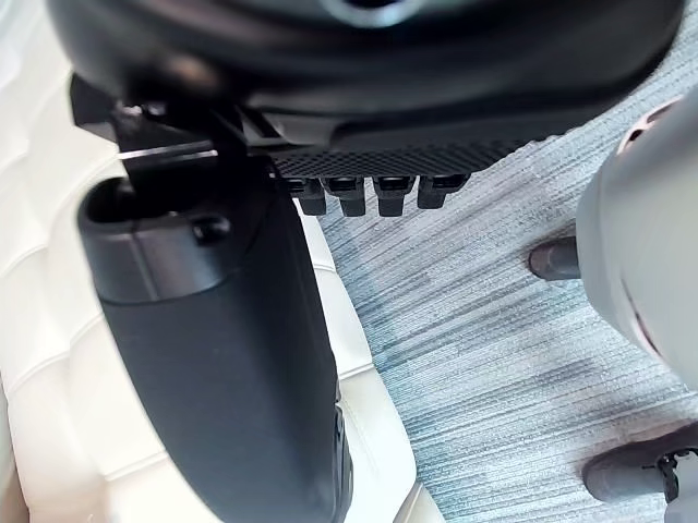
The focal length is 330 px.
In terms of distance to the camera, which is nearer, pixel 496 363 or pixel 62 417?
pixel 62 417

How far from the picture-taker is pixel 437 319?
63.2 cm

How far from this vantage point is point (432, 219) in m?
0.642

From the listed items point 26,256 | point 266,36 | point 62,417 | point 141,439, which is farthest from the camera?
point 26,256

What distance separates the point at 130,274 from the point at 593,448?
68.1cm

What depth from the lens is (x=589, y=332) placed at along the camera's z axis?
52.1cm

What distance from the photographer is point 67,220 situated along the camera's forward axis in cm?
49.9

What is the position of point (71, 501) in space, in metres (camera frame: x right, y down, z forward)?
(-0.390, 0.323, 0.436)

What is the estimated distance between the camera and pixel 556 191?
0.542 meters

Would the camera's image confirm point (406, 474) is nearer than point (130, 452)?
No

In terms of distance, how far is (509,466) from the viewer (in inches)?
22.34

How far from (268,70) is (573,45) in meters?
0.040

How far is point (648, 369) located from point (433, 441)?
1.211 ft

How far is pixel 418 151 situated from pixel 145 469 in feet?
1.510

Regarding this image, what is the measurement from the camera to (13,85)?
2.259ft

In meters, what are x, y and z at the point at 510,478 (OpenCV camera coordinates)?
(0.267, 0.368, 0.566)

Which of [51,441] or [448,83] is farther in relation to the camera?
[51,441]

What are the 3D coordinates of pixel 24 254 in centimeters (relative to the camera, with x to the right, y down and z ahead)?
(-58.2, -2.1, 56.7)

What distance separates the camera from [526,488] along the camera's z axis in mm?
555

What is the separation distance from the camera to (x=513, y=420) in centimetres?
56.8

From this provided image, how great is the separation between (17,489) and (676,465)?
99.6cm

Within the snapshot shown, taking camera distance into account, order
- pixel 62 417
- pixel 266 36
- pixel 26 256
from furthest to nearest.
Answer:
pixel 26 256 → pixel 62 417 → pixel 266 36

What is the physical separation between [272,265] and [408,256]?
619 mm
